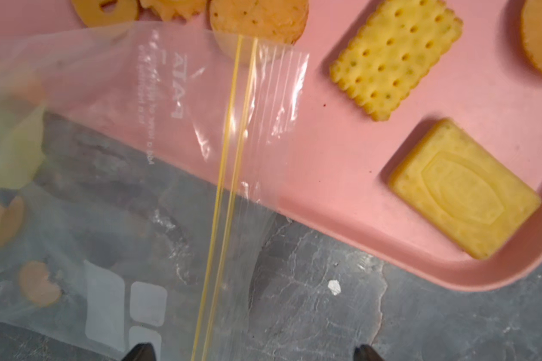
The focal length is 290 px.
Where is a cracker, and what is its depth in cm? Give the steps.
Pixel: (404, 38)
Edge pixels: (367, 21), (426, 73)
Apparent size = √((426 − 367)² + (73 − 21)²) = 79 px
Real size ≈ 3.1 cm
Distance = focal length × real size ÷ apparent size = 290 × 3.1 ÷ 79 = 11.4 cm
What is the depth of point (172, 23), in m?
0.131
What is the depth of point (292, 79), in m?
0.127
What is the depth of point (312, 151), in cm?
13.6
